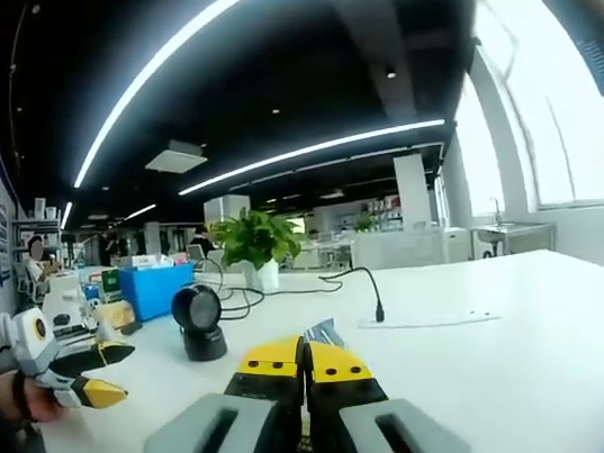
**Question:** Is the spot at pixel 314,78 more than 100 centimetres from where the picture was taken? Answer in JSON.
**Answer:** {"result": true}

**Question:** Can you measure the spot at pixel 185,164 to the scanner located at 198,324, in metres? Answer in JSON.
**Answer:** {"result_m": 4.226}

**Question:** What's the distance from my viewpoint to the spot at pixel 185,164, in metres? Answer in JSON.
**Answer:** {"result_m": 3.870}

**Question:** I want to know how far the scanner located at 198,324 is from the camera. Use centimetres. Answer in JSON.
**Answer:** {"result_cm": 35.1}

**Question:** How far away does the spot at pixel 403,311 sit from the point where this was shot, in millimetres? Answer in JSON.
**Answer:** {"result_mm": 478}

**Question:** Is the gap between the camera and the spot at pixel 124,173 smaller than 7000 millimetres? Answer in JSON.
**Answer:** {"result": true}

